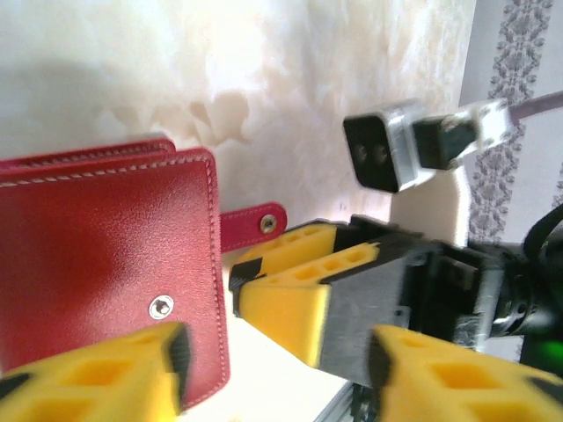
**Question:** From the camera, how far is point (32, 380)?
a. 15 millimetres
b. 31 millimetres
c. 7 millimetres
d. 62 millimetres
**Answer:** d. 62 millimetres

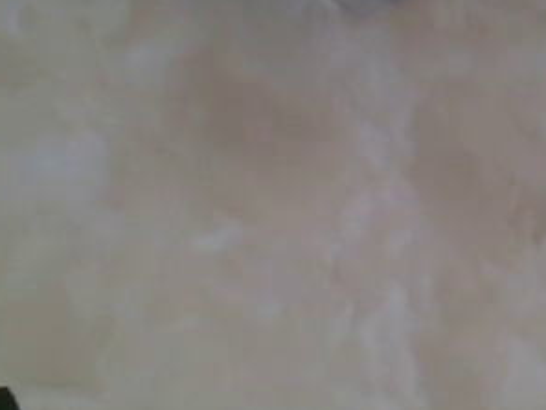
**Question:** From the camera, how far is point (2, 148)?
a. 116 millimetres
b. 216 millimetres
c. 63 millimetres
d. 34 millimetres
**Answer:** b. 216 millimetres

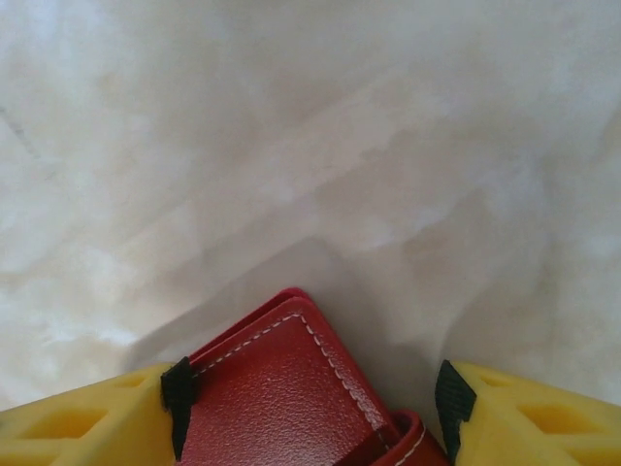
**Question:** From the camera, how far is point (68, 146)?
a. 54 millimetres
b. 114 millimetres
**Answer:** b. 114 millimetres

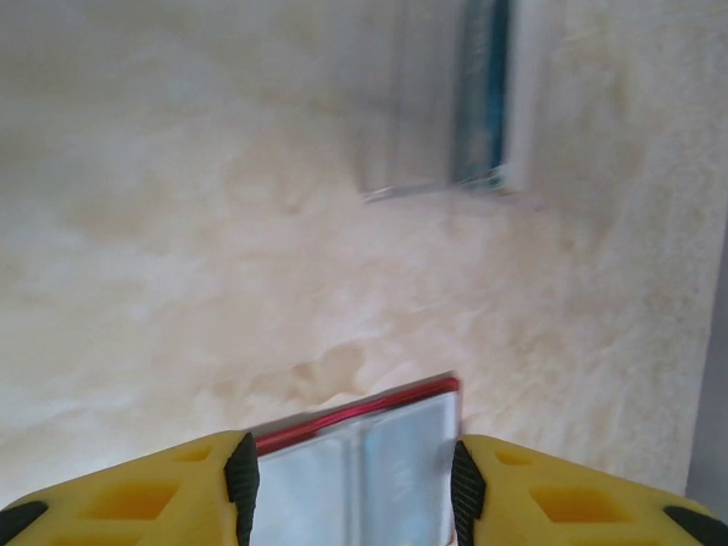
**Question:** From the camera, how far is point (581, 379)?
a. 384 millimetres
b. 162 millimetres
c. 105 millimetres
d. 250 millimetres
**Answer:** a. 384 millimetres

